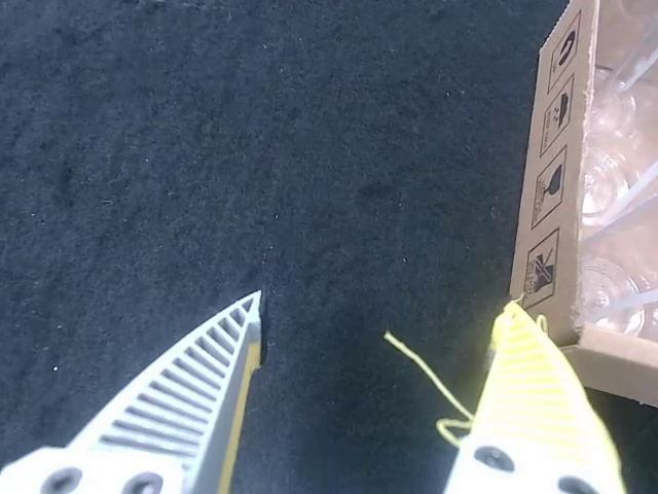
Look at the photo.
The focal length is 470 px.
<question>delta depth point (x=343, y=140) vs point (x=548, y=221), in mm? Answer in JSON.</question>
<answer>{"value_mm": 41}</answer>
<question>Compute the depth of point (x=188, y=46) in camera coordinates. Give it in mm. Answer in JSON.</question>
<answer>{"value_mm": 211}</answer>
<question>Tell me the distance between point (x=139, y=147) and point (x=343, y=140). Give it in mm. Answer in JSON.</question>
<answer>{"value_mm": 84}</answer>
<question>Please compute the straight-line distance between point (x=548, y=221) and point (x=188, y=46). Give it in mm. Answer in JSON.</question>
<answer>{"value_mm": 166}</answer>
